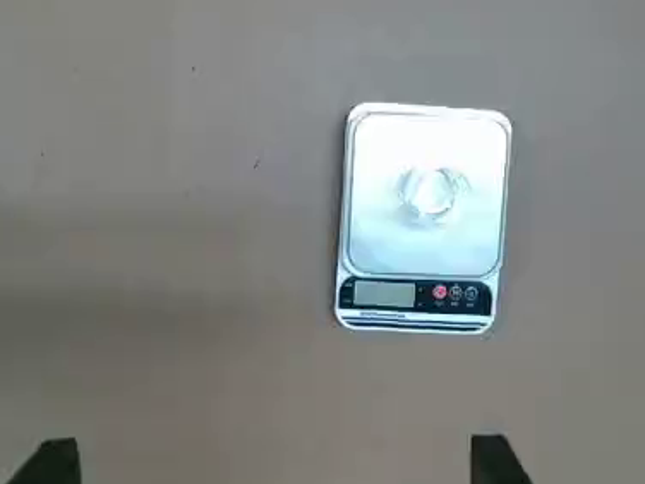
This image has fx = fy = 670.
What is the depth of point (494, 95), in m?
0.60
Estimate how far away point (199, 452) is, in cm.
62.0
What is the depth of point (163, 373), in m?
0.61
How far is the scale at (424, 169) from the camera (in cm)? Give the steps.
True size ≈ 20.1 cm
Opposite edges: (416, 330), (430, 106)
Size in the image = √((430 - 416)² + (330 - 106)²) = 224 px
Distance from the camera = focal length × true size / size in the image = 670 × 20.1 / 224 = 60.1 cm
